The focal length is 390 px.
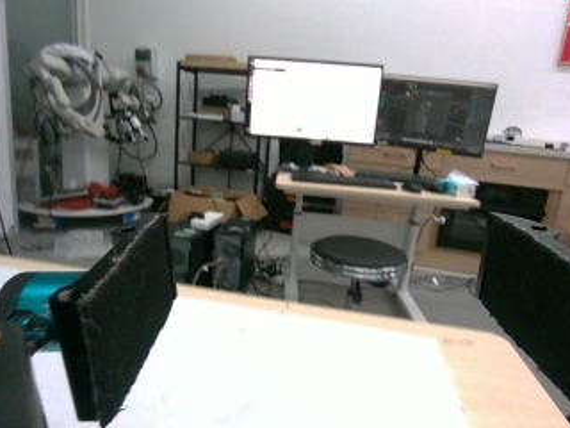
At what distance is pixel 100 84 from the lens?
9.761 ft

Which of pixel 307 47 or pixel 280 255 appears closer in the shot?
pixel 280 255

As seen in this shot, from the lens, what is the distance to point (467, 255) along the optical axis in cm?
263.3

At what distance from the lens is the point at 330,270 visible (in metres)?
1.218

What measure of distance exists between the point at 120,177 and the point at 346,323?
3280 mm

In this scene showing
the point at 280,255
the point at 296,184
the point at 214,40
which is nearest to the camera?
the point at 296,184

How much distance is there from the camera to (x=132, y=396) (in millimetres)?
339

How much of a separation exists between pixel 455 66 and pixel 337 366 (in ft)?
10.251

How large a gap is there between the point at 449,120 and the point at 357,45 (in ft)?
5.193

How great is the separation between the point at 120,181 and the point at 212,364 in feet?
10.601

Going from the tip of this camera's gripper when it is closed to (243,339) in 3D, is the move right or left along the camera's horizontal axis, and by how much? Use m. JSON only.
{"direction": "left", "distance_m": 0.057}

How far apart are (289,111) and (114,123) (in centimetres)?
174.3

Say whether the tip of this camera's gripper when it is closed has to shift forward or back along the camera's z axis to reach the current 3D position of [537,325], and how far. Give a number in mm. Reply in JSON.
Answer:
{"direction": "back", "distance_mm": 33}

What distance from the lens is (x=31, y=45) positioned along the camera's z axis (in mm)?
3072

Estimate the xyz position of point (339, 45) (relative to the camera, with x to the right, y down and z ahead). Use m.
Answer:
(0.437, -1.353, 3.100)

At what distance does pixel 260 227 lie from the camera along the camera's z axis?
313.3 centimetres

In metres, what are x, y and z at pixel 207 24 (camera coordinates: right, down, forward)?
(-0.662, -1.622, 3.294)

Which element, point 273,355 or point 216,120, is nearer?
point 273,355

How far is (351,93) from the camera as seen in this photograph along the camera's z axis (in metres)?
1.787

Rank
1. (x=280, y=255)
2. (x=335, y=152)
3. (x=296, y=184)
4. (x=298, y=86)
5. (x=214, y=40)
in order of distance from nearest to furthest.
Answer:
(x=296, y=184)
(x=298, y=86)
(x=280, y=255)
(x=335, y=152)
(x=214, y=40)

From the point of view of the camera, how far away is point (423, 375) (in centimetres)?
40.6

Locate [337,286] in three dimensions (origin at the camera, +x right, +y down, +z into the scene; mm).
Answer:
(303, 415, 2232)

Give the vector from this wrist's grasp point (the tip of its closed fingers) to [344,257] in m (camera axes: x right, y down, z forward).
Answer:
(0.179, 0.131, 1.109)

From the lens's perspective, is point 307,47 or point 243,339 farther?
point 307,47

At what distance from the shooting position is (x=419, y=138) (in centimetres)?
184.6

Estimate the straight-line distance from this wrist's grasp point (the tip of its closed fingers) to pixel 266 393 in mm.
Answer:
296

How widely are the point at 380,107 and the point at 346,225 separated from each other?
0.605 m
